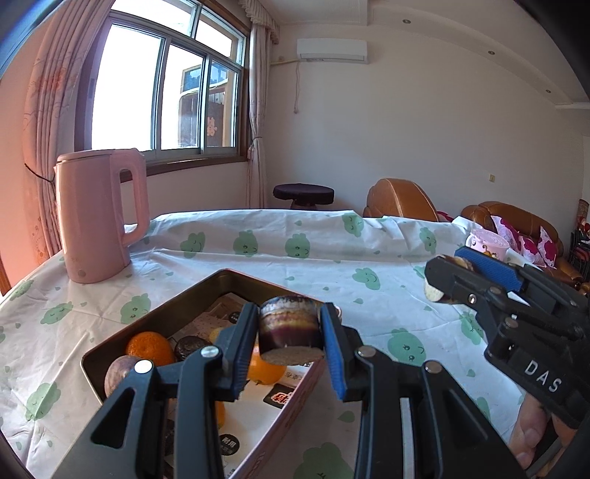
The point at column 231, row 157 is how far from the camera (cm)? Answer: Roughly 193.1 cm.
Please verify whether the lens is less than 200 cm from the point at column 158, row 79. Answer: Yes.
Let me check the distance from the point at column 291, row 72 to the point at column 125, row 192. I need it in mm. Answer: Roughly 2243 mm.
